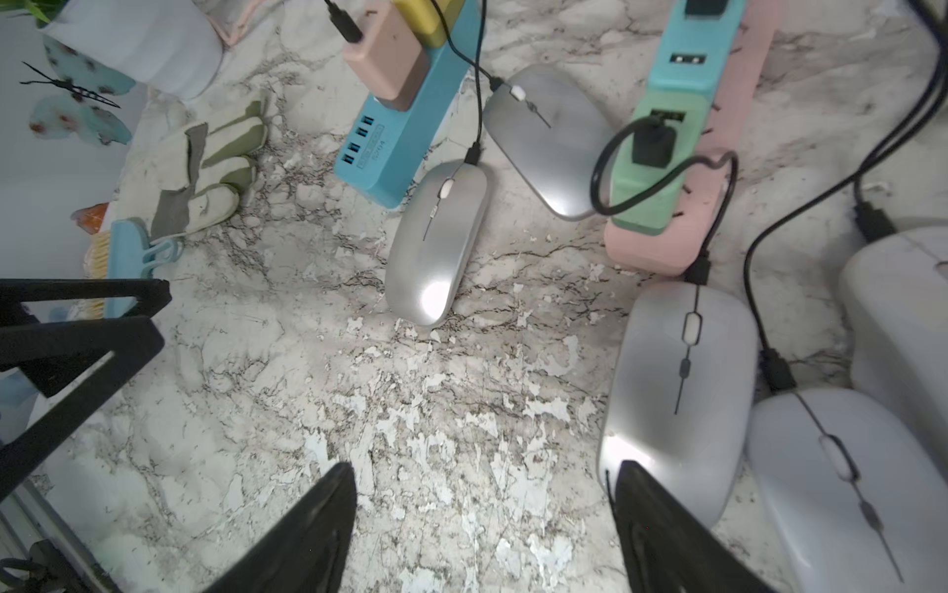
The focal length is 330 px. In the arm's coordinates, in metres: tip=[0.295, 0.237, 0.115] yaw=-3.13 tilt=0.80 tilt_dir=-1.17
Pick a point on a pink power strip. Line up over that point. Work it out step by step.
Pink power strip: at (663, 254)
Going straight down, the gripper lands at: (544, 436)
Offset right in the image ~ 0.067 m
Offset up in the image ~ 0.085 m
Image right, in the arm's axes = (cos(yaw), sin(yaw)) = (cos(-3.13), sin(-3.13)) = (-1.000, -0.012)
Image up, in the arm's axes = (-sin(yaw), cos(yaw)) = (0.012, -1.000)
Move = offset right * image right + offset up * image up = 0.067 * (-1.000, -0.012) + 0.085 * (0.012, -1.000) = (-0.066, -0.086) m
New position = tip + move = (0.295, 0.237) + (-0.066, -0.086) = (0.229, 0.151) m
Length of the move = sqrt((-0.066)**2 + (-0.086)**2) = 0.108 m
Lined up to begin with (within 0.02 m)? 0.108 >= 0.02, so no
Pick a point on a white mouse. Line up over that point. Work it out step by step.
White mouse: at (854, 490)
Going straight down, the gripper lands at: (544, 436)
Offset right in the image ~ 0.123 m
Offset up in the image ~ -0.010 m
Image right, in the arm's axes = (cos(yaw), sin(yaw)) = (cos(-3.13), sin(-3.13)) = (-1.000, -0.012)
Image up, in the arm's axes = (-sin(yaw), cos(yaw)) = (0.012, -1.000)
Move = offset right * image right + offset up * image up = 0.123 * (-1.000, -0.012) + (-0.010) * (0.012, -1.000) = (-0.123, 0.009) m
New position = tip + move = (0.295, 0.237) + (-0.123, 0.009) = (0.172, 0.246) m
Length of the move = sqrt((-0.123)**2 + 0.009**2) = 0.123 m
Lined up to begin with (within 0.02 m)? 0.123 >= 0.02, so no
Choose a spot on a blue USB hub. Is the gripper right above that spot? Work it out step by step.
Blue USB hub: at (390, 137)
Going straight down, the gripper lands at: (544, 436)
Offset right in the image ~ -0.097 m
Offset up in the image ~ 0.188 m
Image right, in the arm's axes = (cos(yaw), sin(yaw)) = (cos(-3.13), sin(-3.13)) = (-1.000, -0.012)
Image up, in the arm's axes = (-sin(yaw), cos(yaw)) = (0.012, -1.000)
Move = offset right * image right + offset up * image up = -0.097 * (-1.000, -0.012) + 0.188 * (0.012, -1.000) = (0.099, -0.187) m
New position = tip + move = (0.295, 0.237) + (0.099, -0.187) = (0.394, 0.050) m
Length of the move = sqrt(0.099**2 + (-0.187)**2) = 0.212 m
Lined up (within 0.02 m)? 0.212 >= 0.02, so no
